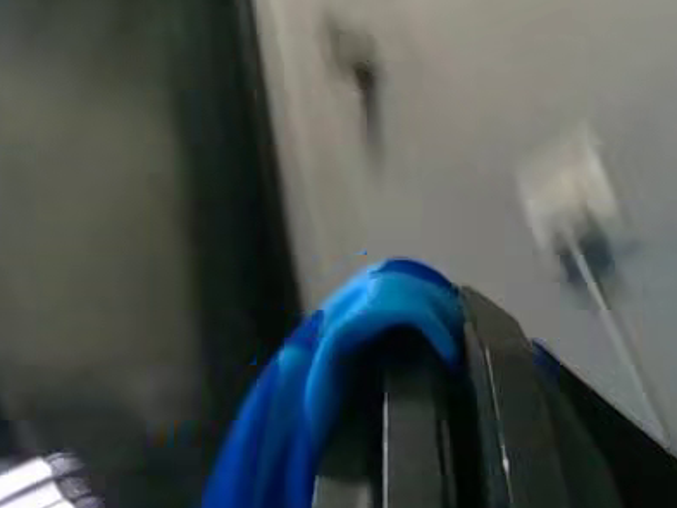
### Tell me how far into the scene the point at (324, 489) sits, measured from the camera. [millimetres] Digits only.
72

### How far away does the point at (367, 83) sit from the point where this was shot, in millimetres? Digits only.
822

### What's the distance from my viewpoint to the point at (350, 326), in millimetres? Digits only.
84

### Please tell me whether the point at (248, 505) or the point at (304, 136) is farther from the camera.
point at (304, 136)

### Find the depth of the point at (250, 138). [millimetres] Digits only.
912

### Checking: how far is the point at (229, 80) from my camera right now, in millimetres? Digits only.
934

